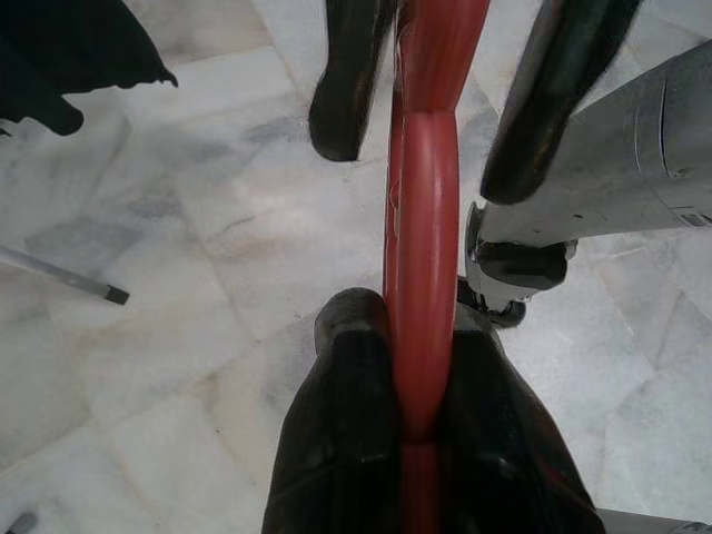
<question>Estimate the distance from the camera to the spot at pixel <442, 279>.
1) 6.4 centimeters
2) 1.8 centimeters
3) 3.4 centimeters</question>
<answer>1</answer>
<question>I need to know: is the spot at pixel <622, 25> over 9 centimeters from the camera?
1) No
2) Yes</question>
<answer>1</answer>
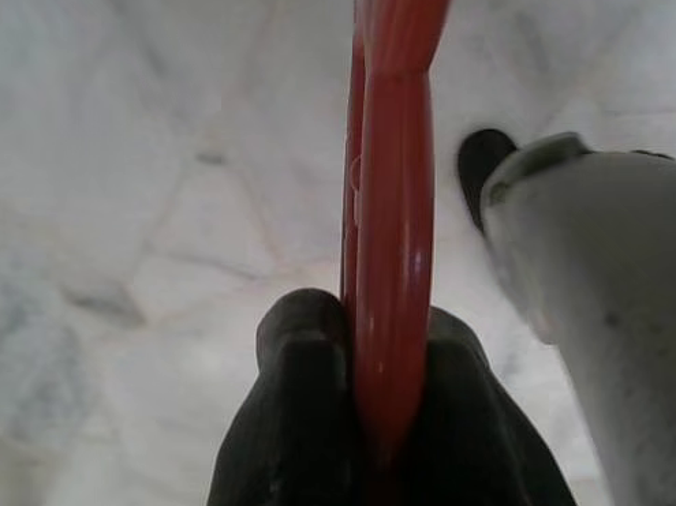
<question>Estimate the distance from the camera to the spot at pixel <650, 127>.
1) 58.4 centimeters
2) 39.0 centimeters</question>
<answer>1</answer>
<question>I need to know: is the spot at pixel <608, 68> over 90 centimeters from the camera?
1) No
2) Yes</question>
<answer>1</answer>
